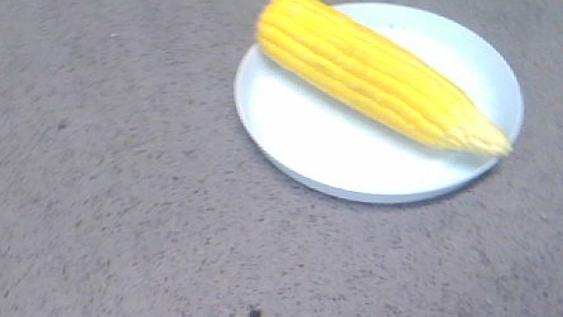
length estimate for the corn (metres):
0.180
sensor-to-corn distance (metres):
0.381
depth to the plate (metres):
0.399
